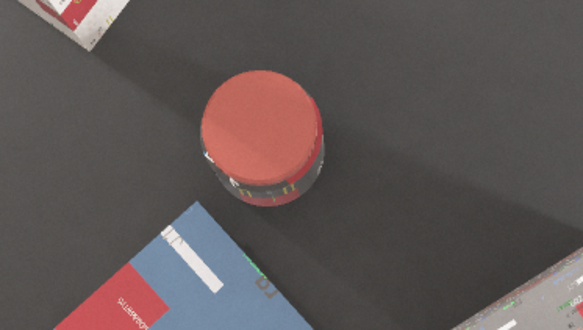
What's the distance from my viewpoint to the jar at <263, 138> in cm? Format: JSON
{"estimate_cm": 86.3}

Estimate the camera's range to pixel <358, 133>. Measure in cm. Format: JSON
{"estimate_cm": 96.3}

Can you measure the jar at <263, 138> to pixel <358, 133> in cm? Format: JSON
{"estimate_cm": 11.9}

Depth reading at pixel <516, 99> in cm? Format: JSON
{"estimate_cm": 96.2}

